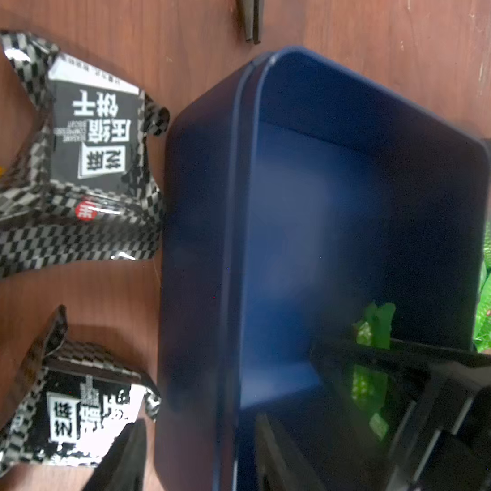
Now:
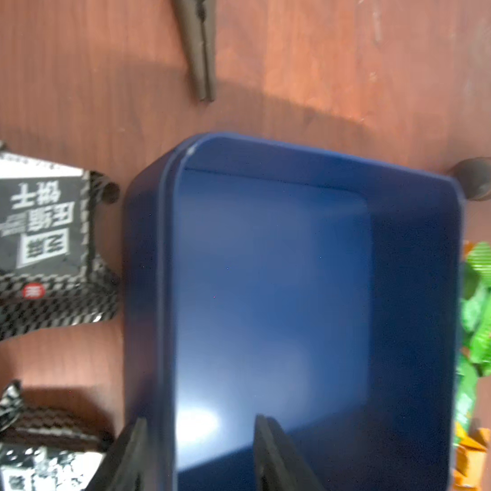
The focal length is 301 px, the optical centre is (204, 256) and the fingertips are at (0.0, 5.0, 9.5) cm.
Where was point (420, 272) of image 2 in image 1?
[440, 240]
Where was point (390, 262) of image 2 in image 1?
[409, 231]
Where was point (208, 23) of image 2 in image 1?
out of view
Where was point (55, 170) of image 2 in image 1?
[113, 83]
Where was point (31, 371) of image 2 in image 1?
[71, 305]
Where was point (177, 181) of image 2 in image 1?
[258, 91]
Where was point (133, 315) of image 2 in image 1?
[180, 250]
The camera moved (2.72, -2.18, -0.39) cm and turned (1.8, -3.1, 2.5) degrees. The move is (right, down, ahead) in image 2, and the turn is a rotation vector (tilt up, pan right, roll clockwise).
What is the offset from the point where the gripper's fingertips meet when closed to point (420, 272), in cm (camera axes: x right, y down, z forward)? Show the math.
Match in image 1: (440, 240)
Lens distortion: small
Corrected for the turn = (440, 240) rotated by (-1.8, 3.1, -2.5) degrees = (466, 238)
Parallax in x = 466 - 420 = 46 px
Pixels from centre = 466 - 204 = 262 px
Depth = (focal length × move right - pixels from centre × move ahead) / parallax = (301 × 2.72 - 262 × (-0.39)) / 46 = (818.72 - (-102.18)) / 46 = 920.9 / 46 = 20.0 cm
Right of the camera = (x - centre x) × depth / focal length = (420 - 204) × 20.0 / 301 = 14.4 cm
Down from the camera = (y - centre y) × depth / focal length = (272 - 256) × 20.0 / 301 = 1.1 cm
From the fingertips = (right, down, depth) - fingertips = (14.4, 1.1, 20.0) - (0.0, 5.0, 9.5) = (14.4, -3.9, 10.5) cm
Between the fingers? no
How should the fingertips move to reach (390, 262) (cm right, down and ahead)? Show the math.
Match in image 1: (409, 231)
Lens distortion: small
Corrected for the turn = (409, 231) rotated by (-1.8, 3.1, -2.5) degrees = (432, 230)
Parallax in x = 432 - 390 = 42 px
Pixels from centre = 432 - 204 = 228 px
Depth = (focal length × move right - pixels from centre × move ahead) / parallax = (301 × 2.72 - 228 × (-0.39)) / 42 = (818.72 - (-88.92)) / 42 = 907.64 / 42 = 21.6 cm
Right of the camera = (x - centre x) × depth / focal length = (390 - 204) × 21.6 / 301 = 13.3 cm
Down from the camera = (y - centre y) × depth / focal length = (262 - 256) × 21.6 / 301 = 0.4 cm
From the fingertips = (right, down, depth) - fingertips = (13.3, 0.4, 21.6) - (0.0, 5.0, 9.5) = (13.3, -4.6, 12.1) cm
Between the fingers? no
